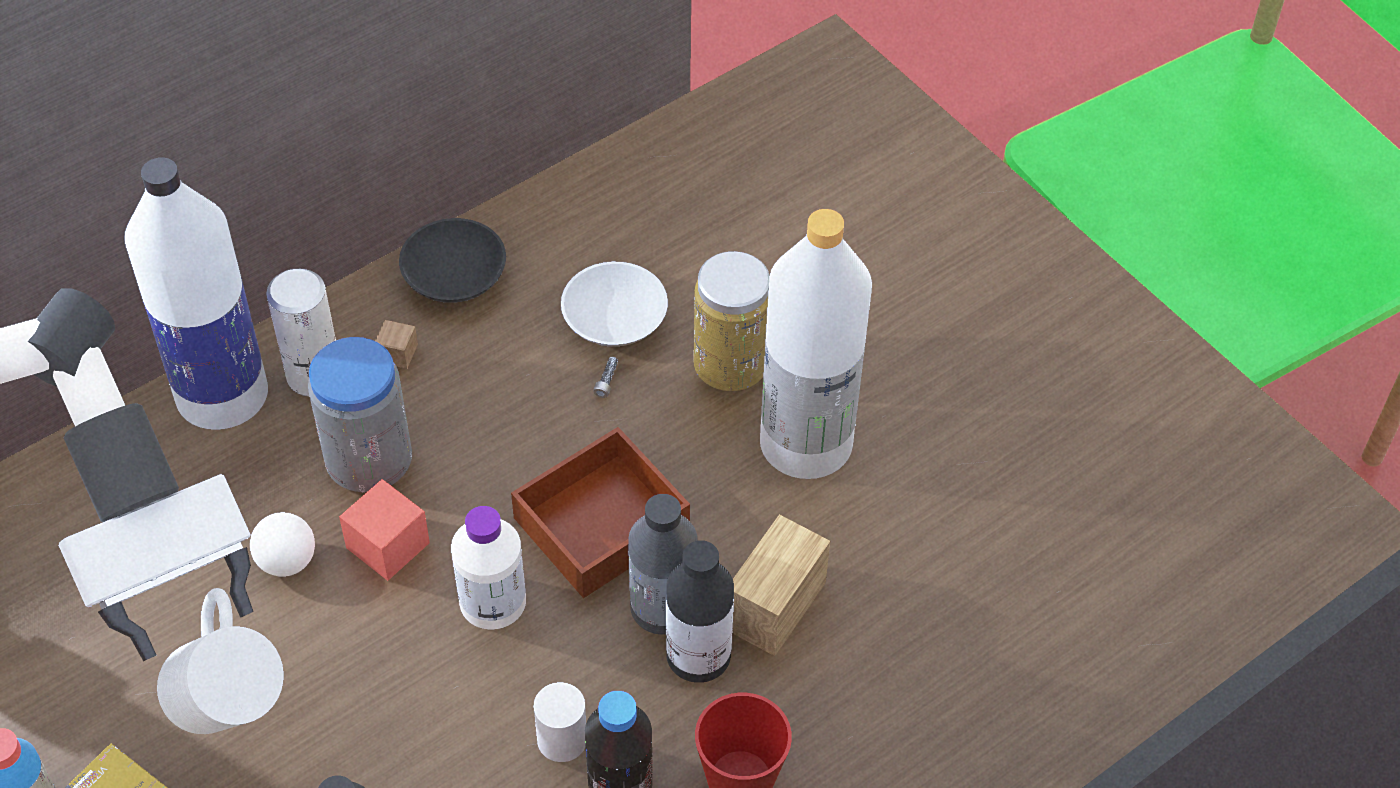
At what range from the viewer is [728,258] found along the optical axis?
1.968 meters

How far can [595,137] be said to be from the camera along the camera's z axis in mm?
2709

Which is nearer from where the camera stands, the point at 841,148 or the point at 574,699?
the point at 574,699

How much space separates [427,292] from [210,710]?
592mm

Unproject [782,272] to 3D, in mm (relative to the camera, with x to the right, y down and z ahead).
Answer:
(70, -103, 1803)

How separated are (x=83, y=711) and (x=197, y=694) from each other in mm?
256

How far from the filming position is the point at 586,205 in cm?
218.1

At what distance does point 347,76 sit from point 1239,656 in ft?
3.750

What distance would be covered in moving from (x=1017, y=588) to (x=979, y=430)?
176mm

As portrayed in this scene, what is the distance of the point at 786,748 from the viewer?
1.727 meters

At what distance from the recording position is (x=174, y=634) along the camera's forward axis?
1.875m

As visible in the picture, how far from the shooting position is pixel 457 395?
2.035 m

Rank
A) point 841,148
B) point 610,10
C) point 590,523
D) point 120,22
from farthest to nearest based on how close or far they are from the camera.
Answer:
point 610,10
point 841,148
point 120,22
point 590,523

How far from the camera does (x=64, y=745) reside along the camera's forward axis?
1.810 meters

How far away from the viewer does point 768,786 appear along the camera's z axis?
1.751 m

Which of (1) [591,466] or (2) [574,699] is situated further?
(1) [591,466]

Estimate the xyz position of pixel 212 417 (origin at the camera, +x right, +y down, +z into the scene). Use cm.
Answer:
(-45.6, 2.2, 199.2)
